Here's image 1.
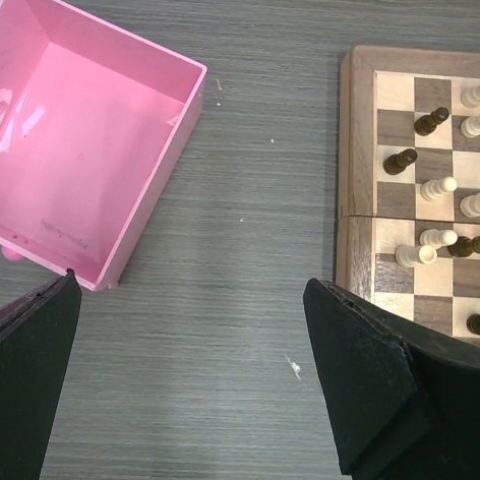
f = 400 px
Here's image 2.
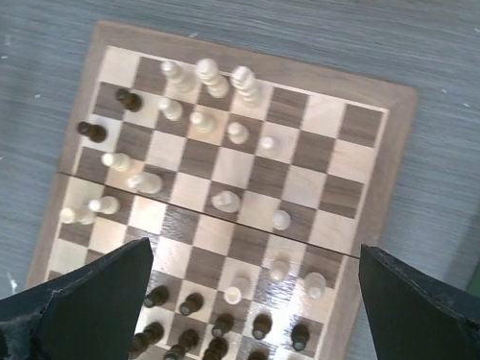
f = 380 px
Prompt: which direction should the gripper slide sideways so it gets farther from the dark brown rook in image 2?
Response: right

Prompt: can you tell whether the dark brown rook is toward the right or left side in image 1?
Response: right

